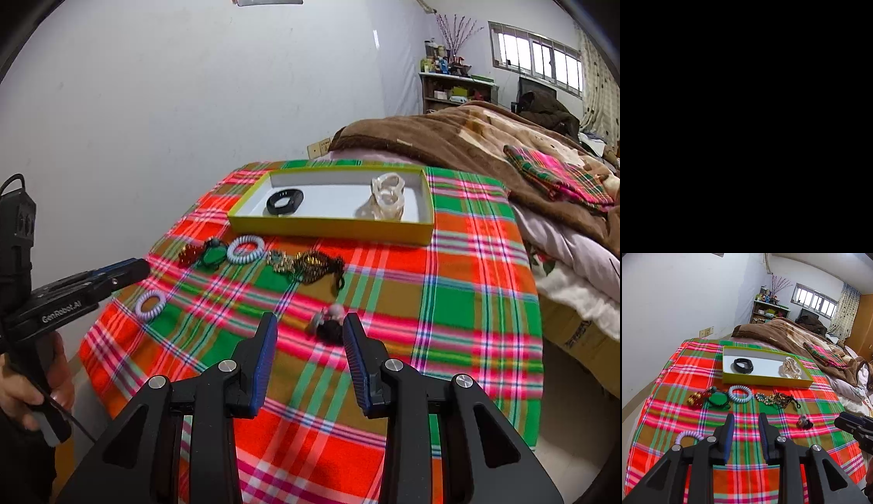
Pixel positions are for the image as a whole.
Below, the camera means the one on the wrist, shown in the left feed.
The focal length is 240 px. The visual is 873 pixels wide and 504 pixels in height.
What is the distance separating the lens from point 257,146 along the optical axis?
103.3 centimetres

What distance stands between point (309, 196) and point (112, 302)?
1.260ft

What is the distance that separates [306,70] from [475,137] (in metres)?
0.925

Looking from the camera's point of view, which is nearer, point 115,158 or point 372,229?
point 372,229

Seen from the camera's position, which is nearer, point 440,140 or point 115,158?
point 440,140

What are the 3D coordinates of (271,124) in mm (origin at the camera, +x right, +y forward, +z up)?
(-182, 1023, 661)

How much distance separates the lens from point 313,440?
5.57 inches

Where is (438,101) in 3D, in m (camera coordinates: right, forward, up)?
(1.243, 1.649, 1.514)

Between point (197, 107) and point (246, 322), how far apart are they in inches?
37.48

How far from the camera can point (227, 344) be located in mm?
217

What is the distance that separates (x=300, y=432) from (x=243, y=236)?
26.0cm

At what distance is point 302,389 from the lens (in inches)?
6.84

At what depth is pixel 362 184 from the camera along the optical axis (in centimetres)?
38.3

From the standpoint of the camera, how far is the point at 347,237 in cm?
28.9

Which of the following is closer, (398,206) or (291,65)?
(398,206)

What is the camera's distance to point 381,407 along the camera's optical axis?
65 mm

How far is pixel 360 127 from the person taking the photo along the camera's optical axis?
562 mm
